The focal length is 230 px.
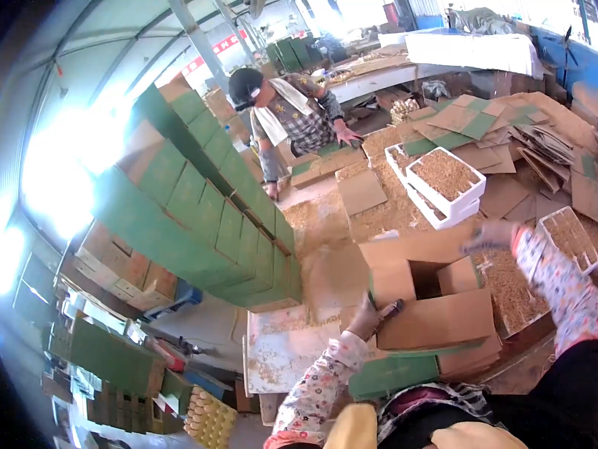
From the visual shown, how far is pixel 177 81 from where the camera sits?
23.41 inches

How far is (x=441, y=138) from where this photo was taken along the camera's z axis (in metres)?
0.770

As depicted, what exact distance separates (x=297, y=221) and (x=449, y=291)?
84.5 centimetres

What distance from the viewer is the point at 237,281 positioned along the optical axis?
695 mm

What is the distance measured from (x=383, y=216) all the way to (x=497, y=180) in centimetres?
50.0

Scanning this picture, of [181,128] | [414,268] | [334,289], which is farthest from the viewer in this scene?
[334,289]

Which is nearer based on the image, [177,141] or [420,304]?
[420,304]

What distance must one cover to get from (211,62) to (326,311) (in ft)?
5.356

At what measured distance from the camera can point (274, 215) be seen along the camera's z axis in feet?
3.216

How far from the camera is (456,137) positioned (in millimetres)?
743

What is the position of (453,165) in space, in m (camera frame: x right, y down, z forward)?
(0.514, -0.204, 0.629)

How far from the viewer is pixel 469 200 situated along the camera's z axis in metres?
0.585

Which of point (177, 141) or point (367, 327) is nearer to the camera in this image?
point (367, 327)

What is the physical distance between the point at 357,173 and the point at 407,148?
27.8 centimetres

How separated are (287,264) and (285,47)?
17.249ft

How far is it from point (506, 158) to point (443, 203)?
409mm

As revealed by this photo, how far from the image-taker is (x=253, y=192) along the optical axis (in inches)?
33.89

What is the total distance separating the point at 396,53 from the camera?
2.626 metres

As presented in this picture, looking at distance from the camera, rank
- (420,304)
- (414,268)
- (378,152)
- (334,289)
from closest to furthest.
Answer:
(420,304) → (414,268) → (334,289) → (378,152)

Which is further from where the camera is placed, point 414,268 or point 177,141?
point 177,141

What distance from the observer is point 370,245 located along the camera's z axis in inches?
19.50

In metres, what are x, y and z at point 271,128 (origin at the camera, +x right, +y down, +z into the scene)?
(-0.169, -0.542, 1.225)

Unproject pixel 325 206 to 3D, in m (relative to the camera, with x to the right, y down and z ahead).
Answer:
(0.132, -0.092, 1.139)
